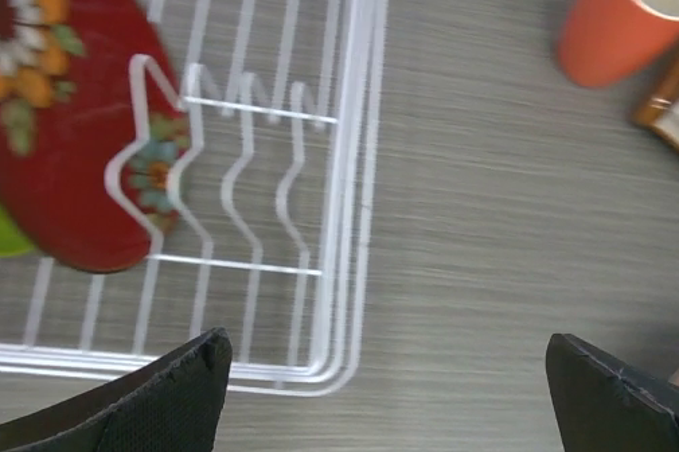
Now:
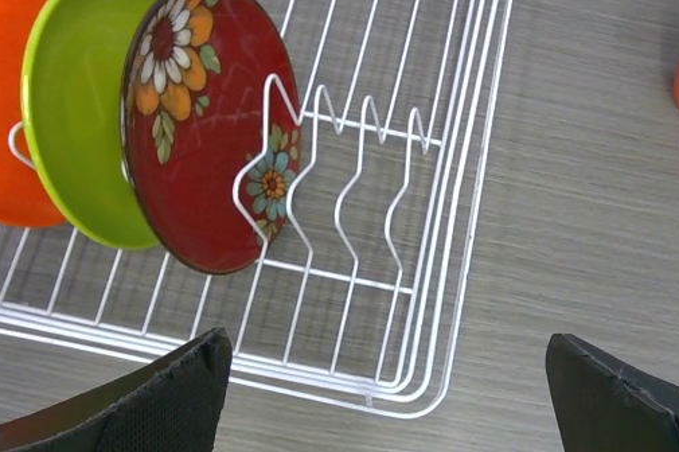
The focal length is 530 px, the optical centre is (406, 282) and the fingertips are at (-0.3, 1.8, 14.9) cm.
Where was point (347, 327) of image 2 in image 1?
[257, 317]
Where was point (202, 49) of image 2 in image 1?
[56, 28]
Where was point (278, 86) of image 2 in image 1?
[151, 69]
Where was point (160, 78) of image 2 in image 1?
[6, 61]
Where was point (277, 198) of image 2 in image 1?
[168, 190]
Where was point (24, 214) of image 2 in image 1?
out of view
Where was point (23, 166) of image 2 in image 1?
out of view
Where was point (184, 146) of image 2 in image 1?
[50, 136]
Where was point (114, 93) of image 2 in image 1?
out of view
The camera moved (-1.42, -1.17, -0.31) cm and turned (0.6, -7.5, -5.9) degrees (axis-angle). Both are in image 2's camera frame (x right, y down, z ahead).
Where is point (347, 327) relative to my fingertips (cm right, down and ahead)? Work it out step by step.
Same point in image 1: (257, 317)
Lens distortion: small
Corrected for the turn = (257, 317) rotated by (-0.6, 7.5, 5.9) degrees = (326, 310)
Parallax in x = 326 − 347 = -21 px
Pixels from centre = 326 − 406 = -80 px
Depth = (focal length × move right − pixels from centre × move ahead) ÷ parallax = (530 × (-1.42) − (-80) × (-0.31)) ÷ (-21) = (-752.6 − 24.8) ÷ (-21) = -777.4 ÷ (-21) = 37.0 cm
Right of the camera = (x − centre x) × depth ÷ focal length = (347 − 406) × 37.0 ÷ 530 = -4.1 cm
Down from the camera = (y − centre y) × depth ÷ focal length = (327 − 282) × 37.0 ÷ 530 = 3.1 cm
From the fingertips = (right, down, depth) − fingertips = (-4.1, 3.1, 37.0) − (-0.3, 1.8, 14.9) = (-3.8, 1.3, 22.1) cm
Is that point where the fingertips would close? no
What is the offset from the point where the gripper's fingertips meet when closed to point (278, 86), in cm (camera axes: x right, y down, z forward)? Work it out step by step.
Same point in image 1: (151, 69)
Lens distortion: small
Corrected for the turn = (151, 69) rotated by (-0.6, 7.5, 5.9) degrees = (254, 65)
Parallax in x = 254 − 278 = -24 px
Pixels from centre = 254 − 406 = -152 px
Depth = (focal length × move right − pixels from centre × move ahead) ÷ parallax = (530 × (-1.42) − (-152) × (-0.31)) ÷ (-24) = (-752.6 − 47.12) ÷ (-24) = -799.72 ÷ (-24) = 33.3 cm
Right of the camera = (x − centre x) × depth ÷ focal length = (278 − 406) × 33.3 ÷ 530 = -8.0 cm
Down from the camera = (y − centre y) × depth ÷ focal length = (86 − 282) × 33.3 ÷ 530 = -12.3 cm
From the fingertips = (right, down, depth) − fingertips = (-8.0, -12.3, 33.3) − (-0.3, 1.8, 14.9) = (-7.7, -14.1, 18.4) cm
Is that point where the fingertips would close? no
